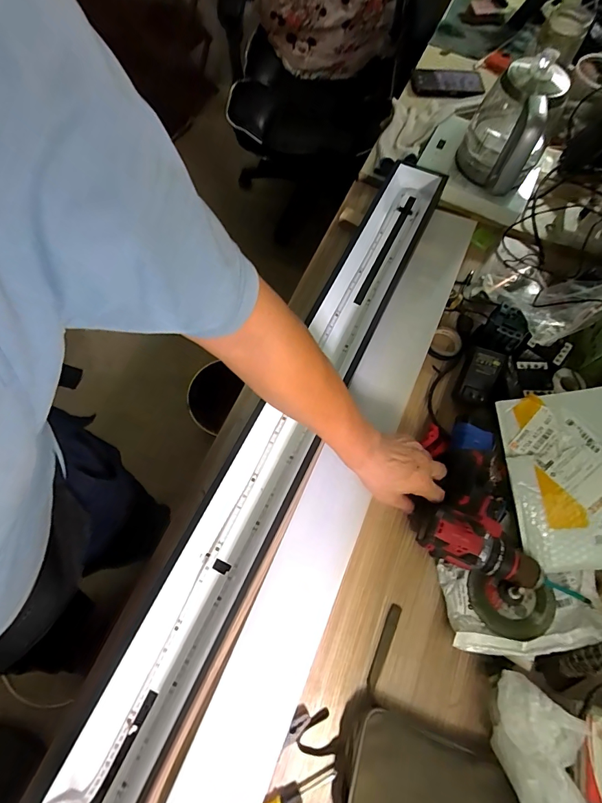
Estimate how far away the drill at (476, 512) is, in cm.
53.3
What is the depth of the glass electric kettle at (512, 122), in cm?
68.5
